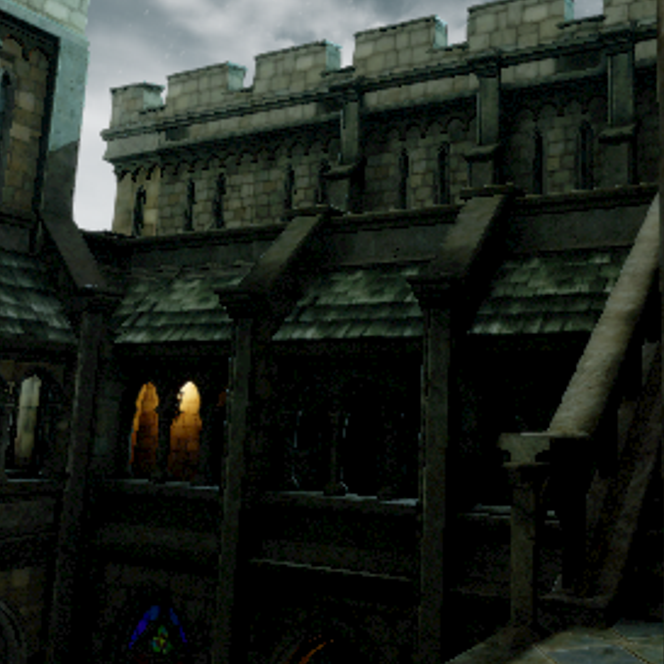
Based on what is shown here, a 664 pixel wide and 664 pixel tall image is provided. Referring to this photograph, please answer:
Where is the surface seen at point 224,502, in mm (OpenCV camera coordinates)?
(-1485, 2554, 12653)

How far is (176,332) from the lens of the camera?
46.4 feet

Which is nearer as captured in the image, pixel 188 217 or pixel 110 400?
pixel 110 400

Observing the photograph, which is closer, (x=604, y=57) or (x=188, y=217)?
(x=604, y=57)

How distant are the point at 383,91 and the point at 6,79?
730 cm

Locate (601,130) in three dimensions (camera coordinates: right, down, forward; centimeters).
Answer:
(534, -401, 1442)

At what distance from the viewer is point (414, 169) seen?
1697cm

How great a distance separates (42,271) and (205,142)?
677cm

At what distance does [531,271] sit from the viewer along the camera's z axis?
1124 cm

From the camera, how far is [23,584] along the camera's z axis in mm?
14029

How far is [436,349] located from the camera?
421 inches

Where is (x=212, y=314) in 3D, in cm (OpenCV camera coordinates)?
(-189, -35, 1407)

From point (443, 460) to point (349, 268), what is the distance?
171 inches

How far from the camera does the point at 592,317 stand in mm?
9902

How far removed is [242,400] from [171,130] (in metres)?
11.1

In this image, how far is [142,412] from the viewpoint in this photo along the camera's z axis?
20.8 meters

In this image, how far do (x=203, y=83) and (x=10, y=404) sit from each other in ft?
34.3

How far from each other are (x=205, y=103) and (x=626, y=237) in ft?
43.4

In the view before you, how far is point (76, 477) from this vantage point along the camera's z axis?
1447 centimetres

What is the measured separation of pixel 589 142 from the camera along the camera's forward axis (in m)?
14.5
